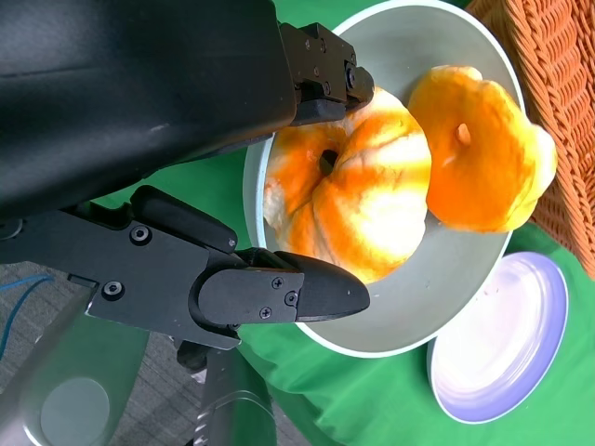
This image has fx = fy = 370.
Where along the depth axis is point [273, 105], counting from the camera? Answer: about 9.4 cm
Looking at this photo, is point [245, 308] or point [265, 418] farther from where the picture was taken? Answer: point [265, 418]
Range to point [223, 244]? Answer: about 11.9 cm
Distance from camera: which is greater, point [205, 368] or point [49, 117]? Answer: point [205, 368]
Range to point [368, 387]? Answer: about 35.5 cm
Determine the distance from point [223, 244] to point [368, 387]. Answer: about 29.6 cm
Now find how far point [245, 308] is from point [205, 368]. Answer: about 59.0 cm
